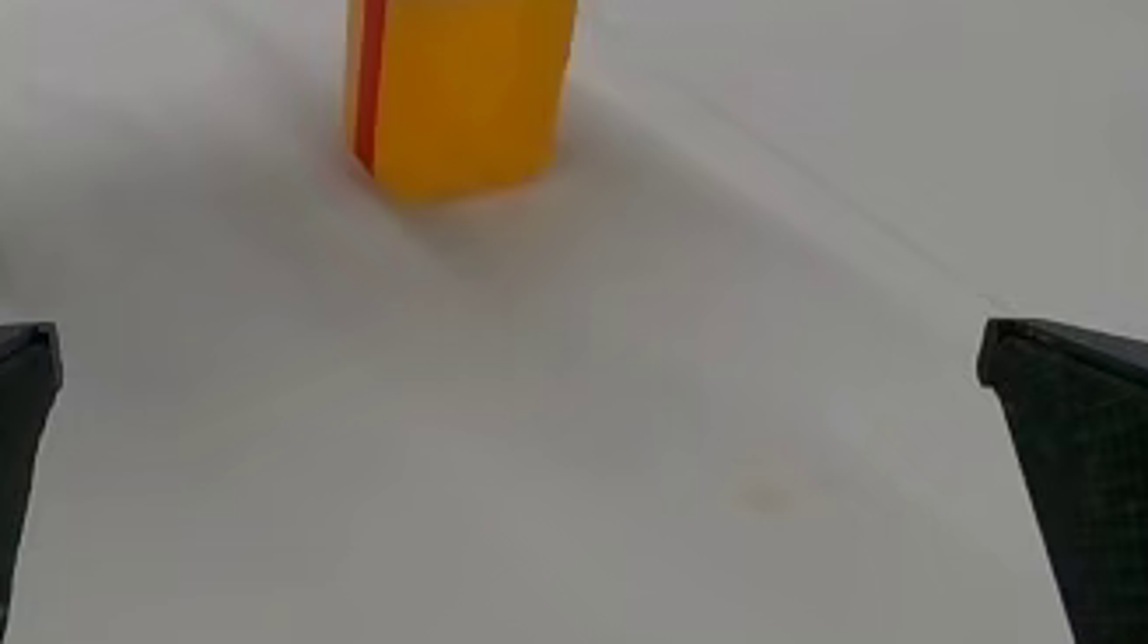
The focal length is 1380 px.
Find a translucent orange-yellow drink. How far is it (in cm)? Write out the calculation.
Pixel: (460, 47)
Endpoints: (351, 73), (565, 73)
Size in the image = 565 - 351 = 214 px
Real size ≈ 5.5 cm
Depth = focal length · real size / size in the image = 1380 · 5.5 / 214 = 35.5 cm
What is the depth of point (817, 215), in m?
0.38
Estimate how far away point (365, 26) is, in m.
0.33
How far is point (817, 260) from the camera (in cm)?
36.0
